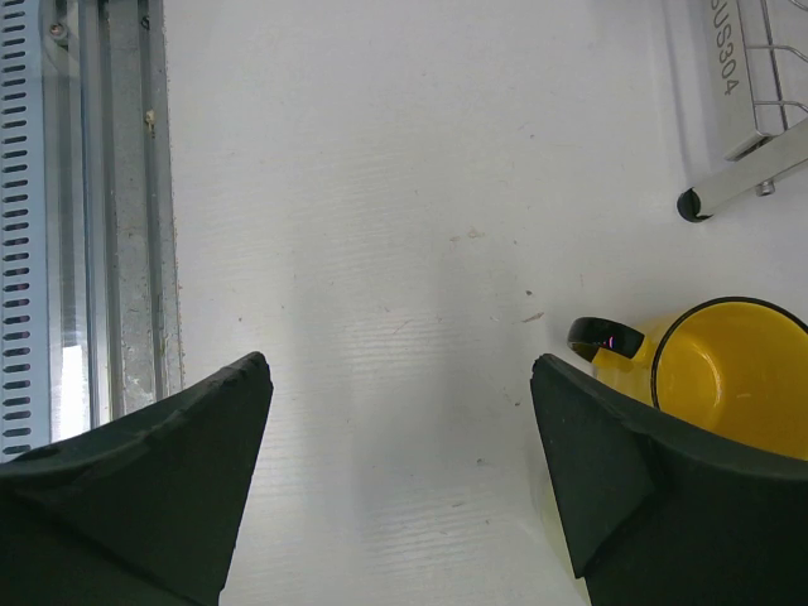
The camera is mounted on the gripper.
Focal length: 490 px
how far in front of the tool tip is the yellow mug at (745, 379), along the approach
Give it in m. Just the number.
0.067
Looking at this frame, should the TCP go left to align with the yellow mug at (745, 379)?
no
